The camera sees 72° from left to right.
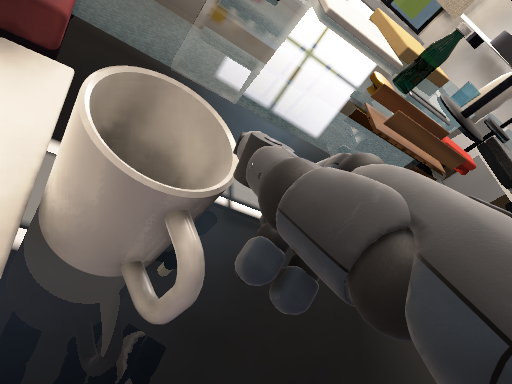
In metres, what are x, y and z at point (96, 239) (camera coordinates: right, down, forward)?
(-0.072, 0.022, 0.160)

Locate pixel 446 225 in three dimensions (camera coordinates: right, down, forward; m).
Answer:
(0.035, 0.006, 0.064)

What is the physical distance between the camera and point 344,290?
0.077m

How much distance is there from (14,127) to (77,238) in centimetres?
8.8

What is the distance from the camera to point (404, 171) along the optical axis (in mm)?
94

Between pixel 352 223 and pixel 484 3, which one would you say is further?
pixel 484 3

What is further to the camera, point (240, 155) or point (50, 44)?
point (50, 44)

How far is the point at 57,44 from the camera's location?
258mm

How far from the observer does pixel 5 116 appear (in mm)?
201

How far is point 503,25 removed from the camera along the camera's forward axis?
352.2cm

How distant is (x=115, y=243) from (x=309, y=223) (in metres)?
0.111

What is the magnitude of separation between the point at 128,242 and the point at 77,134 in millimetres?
53

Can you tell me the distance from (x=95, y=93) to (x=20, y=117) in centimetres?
8.4

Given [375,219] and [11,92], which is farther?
[11,92]

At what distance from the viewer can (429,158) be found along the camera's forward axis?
714mm

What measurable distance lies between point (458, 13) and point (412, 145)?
4138 millimetres

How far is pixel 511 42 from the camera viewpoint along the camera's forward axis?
110.5 cm

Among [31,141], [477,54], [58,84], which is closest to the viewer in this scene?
[31,141]

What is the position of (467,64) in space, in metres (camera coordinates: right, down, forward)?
(2.224, -1.341, 3.712)

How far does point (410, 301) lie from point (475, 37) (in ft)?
14.087

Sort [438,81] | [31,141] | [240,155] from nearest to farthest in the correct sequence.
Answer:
1. [240,155]
2. [31,141]
3. [438,81]

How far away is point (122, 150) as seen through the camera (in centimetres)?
20.9

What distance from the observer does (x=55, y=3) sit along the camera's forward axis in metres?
0.241
